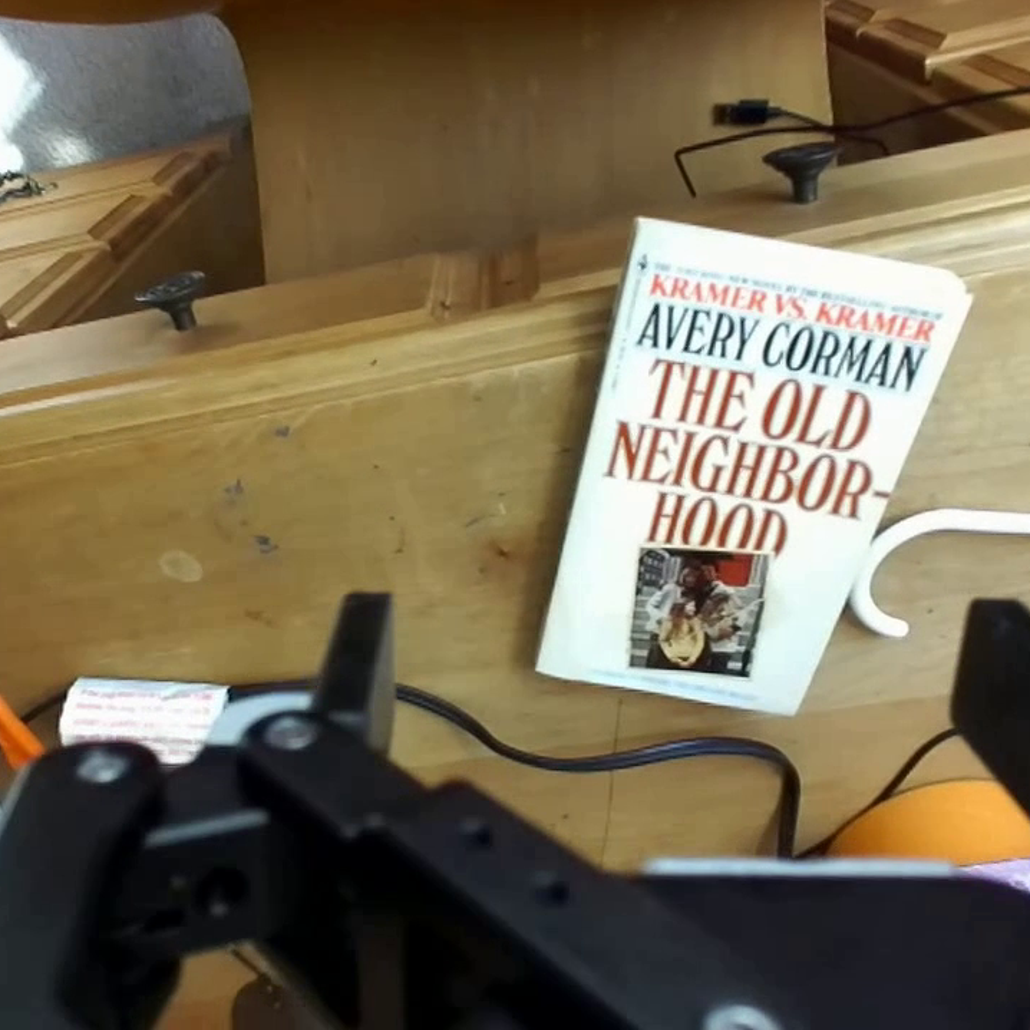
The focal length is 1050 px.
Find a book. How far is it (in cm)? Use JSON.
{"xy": [746, 456], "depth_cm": 36.0}
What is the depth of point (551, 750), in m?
0.459
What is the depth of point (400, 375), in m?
0.372
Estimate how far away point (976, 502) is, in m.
0.388
